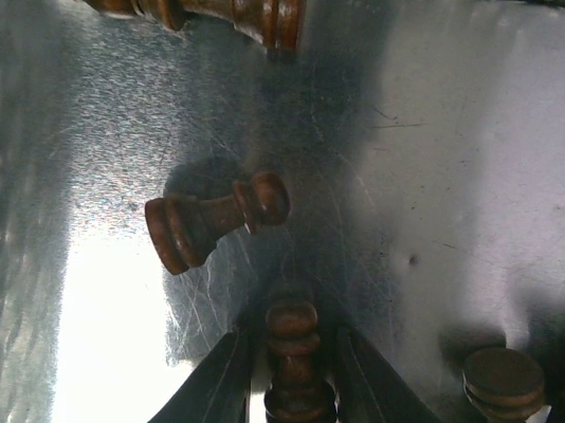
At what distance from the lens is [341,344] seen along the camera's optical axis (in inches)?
3.35

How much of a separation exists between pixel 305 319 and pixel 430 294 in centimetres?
3.0

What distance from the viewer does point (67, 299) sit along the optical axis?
0.312ft

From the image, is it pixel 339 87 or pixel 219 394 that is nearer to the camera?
pixel 219 394

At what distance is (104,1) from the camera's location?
0.234 feet

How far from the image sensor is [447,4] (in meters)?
0.082

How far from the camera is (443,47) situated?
0.275 feet

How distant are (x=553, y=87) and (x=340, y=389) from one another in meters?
0.079

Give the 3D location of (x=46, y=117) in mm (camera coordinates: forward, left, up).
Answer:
(87, 50, 20)

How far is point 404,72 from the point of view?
0.085 metres

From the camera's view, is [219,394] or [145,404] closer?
[219,394]

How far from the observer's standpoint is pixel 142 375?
0.326ft

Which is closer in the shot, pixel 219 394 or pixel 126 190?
pixel 219 394

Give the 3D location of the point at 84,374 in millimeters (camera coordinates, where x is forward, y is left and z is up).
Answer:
(99, 48, -39)

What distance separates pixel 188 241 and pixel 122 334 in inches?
1.44

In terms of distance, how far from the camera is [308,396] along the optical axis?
89mm

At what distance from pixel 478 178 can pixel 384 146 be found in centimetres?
2.2

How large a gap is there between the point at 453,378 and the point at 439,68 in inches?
2.84

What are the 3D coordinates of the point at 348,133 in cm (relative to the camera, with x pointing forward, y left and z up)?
(8.8, -1.4, 1.6)

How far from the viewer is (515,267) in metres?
0.094

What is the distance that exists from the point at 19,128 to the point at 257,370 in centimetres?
7.6
